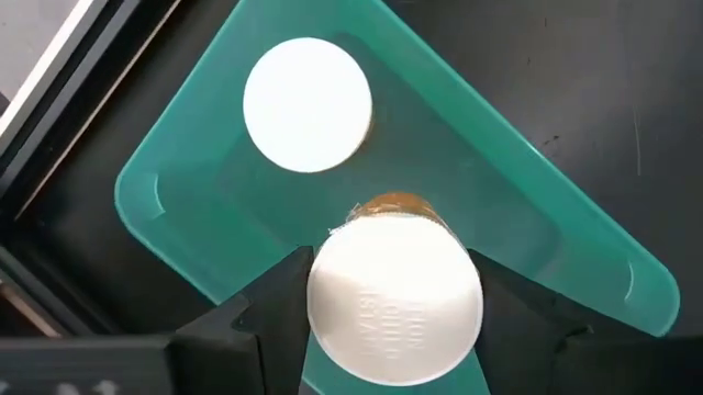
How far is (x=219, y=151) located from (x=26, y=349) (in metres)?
0.164

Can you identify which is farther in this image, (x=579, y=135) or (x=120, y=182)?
(x=579, y=135)

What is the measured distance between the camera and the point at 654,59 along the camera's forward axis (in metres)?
0.162

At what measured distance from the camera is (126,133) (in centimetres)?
20.5

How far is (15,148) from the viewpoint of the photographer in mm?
197

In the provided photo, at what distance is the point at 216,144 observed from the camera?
18.2 cm

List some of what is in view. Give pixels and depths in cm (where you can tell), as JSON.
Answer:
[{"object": "amber medicine bottle", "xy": [394, 305], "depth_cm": 8.6}, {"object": "teal bin", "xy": [527, 177]}]

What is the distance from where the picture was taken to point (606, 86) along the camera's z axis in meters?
0.167

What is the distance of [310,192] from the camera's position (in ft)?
0.643

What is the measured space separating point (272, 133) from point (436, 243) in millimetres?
69

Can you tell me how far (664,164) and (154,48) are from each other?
10.54 inches

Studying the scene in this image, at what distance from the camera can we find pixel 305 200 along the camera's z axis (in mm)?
197

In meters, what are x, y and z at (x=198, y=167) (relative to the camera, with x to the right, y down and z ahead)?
(-0.080, -0.017, 0.182)

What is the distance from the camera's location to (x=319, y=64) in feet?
0.387

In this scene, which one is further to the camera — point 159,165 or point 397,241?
point 159,165

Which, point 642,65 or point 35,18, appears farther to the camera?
point 35,18

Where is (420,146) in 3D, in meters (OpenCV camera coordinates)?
(0.034, -0.028, 0.183)

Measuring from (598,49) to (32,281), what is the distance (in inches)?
13.09
